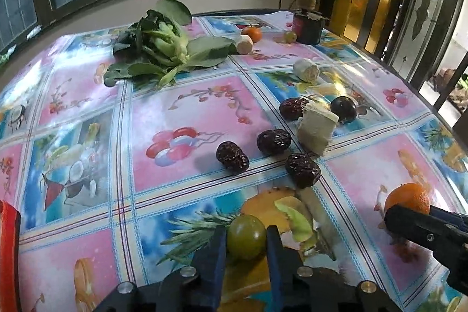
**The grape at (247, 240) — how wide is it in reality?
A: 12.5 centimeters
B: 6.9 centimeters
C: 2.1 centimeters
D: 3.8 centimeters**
C

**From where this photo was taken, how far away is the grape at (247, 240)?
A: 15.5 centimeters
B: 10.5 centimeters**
B

